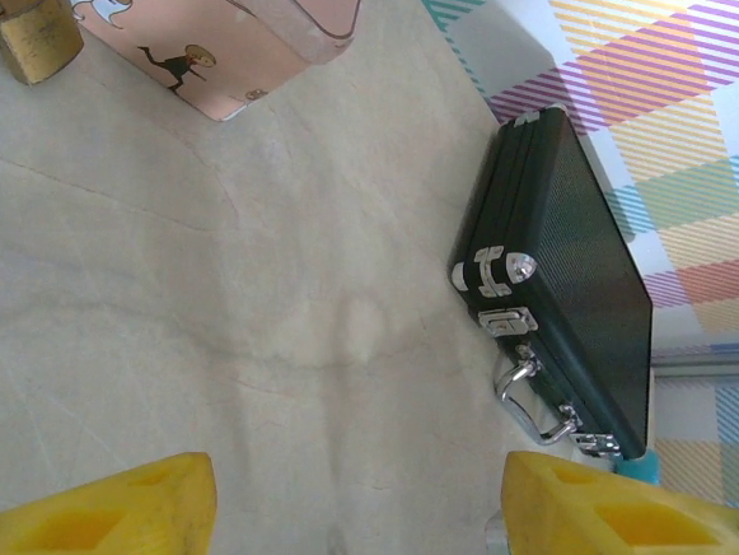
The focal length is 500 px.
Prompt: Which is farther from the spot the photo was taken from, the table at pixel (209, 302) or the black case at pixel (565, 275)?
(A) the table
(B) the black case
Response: B

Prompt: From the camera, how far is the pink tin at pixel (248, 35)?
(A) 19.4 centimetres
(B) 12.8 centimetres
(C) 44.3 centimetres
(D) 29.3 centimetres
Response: A

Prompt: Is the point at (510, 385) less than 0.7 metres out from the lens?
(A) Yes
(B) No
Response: A

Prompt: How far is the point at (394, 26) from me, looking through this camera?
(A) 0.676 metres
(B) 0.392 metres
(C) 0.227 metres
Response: B

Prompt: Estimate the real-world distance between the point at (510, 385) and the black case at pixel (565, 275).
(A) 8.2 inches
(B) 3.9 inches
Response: B

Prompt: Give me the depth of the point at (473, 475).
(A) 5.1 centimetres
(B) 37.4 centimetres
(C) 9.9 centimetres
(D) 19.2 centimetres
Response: B

